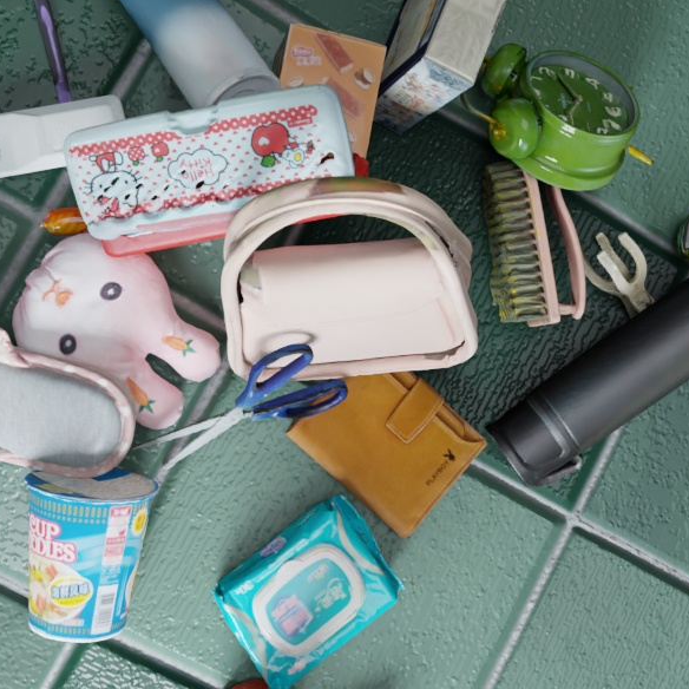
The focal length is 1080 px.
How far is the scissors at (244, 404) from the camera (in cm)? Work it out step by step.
Edge pixels: (153, 474), (346, 393)
Physical size across the line of sight ≈ 15.8 cm
Size in pixels = √((346 - 153)² + (474 - 393)²) = 209 px
Depth = focal length × physical size / size in pixels = 1080 × 15.8 / 209 = 81.6 cm
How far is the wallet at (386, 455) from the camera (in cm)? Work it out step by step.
Edge pixels: (291, 423), (414, 531)
Physical size across the line of sight ≈ 13.3 cm
Size in pixels = √((414 - 291)² + (531 - 423)²) = 164 px
Depth = focal length × physical size / size in pixels = 1080 × 13.3 / 164 = 87.6 cm
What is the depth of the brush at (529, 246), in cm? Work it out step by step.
Edge pixels: (517, 166), (529, 326)
Physical size across the line of sight ≈ 13.3 cm
Size in pixels = √((529 - 517)² + (326 - 166)²) = 160 px
Depth = focal length × physical size / size in pixels = 1080 × 13.3 / 160 = 89.8 cm
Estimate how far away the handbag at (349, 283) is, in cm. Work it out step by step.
Edge pixels: (220, 277), (471, 277)
Physical size across the line of sight ≈ 17.7 cm
Size in pixels = 471 - 220 = 251 px
Depth = focal length × physical size / size in pixels = 1080 × 17.7 / 251 = 76.2 cm
